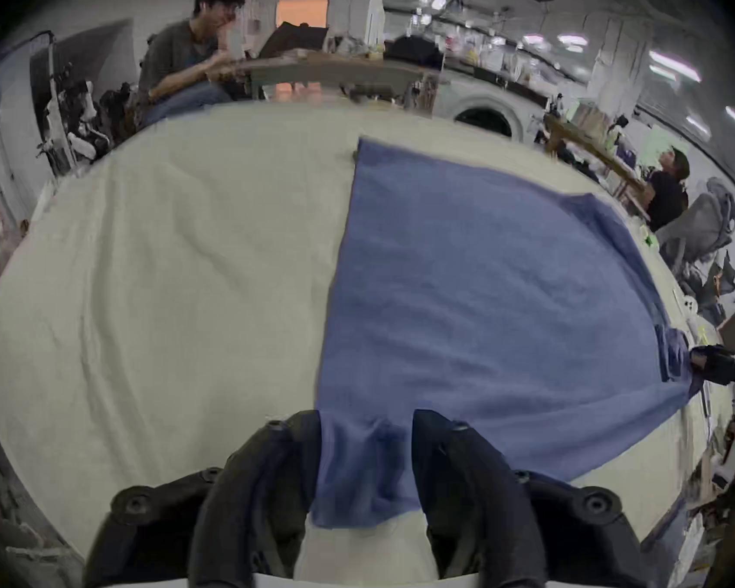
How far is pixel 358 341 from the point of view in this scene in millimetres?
158

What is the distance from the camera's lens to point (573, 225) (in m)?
0.31

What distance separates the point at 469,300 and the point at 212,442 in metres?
0.21

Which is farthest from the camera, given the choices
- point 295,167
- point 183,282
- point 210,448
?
point 295,167

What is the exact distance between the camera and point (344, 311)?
0.561 feet

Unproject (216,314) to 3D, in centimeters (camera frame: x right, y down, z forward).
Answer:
(-10.9, 1.4, 15.6)

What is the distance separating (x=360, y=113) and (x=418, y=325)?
0.68 m

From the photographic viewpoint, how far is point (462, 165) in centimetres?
36.0

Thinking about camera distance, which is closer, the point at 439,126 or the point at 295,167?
the point at 295,167

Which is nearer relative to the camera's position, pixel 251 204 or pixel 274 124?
pixel 251 204

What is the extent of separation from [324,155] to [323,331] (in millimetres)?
289

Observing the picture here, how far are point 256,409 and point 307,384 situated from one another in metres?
0.04

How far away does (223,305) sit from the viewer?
161mm

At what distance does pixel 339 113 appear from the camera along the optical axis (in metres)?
0.56

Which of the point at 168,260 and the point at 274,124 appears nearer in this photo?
the point at 168,260

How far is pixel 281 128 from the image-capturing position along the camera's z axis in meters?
0.42

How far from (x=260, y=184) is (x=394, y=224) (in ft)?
0.56

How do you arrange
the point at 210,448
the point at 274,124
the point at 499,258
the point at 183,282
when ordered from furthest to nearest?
the point at 274,124 > the point at 499,258 > the point at 183,282 > the point at 210,448

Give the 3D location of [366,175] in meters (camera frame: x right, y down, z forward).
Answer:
(-0.001, -0.150, 0.290)

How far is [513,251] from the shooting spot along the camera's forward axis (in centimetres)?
23.6

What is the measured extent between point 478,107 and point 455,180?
41.39 inches

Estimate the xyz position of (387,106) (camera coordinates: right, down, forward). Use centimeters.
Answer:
(11.9, -110.6, 119.0)

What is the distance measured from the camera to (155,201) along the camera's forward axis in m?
0.23
